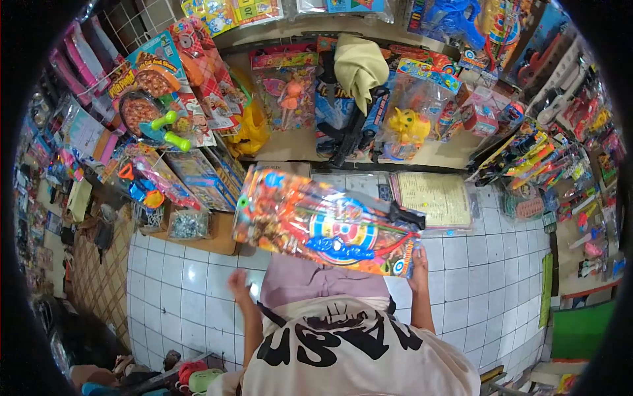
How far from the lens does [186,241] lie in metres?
0.870

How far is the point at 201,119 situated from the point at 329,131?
52.9cm

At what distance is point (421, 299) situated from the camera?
17.04 inches

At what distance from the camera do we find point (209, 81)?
27.5cm

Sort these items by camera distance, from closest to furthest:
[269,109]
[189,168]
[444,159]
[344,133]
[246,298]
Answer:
[246,298] < [189,168] < [269,109] < [344,133] < [444,159]

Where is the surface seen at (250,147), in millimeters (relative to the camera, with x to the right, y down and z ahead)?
(-331, -263, 869)

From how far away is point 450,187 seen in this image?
112.4cm

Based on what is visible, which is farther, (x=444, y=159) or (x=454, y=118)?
(x=444, y=159)

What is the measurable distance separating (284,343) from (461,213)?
1.256 metres

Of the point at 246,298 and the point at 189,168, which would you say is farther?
the point at 189,168

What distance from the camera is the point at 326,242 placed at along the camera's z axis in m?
0.447

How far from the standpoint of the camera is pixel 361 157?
0.957 m

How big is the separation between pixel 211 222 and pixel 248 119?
0.544 m

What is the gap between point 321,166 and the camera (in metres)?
1.181

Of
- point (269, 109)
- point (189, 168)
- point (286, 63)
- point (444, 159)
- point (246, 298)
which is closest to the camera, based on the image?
point (246, 298)

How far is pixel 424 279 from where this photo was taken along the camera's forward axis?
0.456m

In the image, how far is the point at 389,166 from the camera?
111.8 cm

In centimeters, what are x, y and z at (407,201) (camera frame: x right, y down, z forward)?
(49.3, -2.0, 109.4)

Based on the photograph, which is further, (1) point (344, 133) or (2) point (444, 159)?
(2) point (444, 159)

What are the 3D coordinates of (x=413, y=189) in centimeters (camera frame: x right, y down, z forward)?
(54.5, -9.1, 111.8)

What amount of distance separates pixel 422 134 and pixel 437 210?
25.55 inches

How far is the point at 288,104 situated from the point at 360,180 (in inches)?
28.14

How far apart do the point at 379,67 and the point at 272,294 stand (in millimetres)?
605
